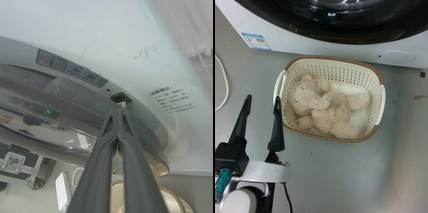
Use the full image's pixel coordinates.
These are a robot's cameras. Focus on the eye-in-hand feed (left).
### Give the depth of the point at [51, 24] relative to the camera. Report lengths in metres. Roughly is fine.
about 0.09 metres

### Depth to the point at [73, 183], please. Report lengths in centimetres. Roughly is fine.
about 94 centimetres

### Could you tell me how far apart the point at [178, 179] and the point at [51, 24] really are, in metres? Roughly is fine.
about 0.62 metres

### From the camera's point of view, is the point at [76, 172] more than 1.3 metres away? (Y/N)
N

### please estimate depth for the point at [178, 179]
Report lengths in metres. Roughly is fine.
about 0.53 metres

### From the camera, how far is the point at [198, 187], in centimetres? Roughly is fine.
about 47 centimetres

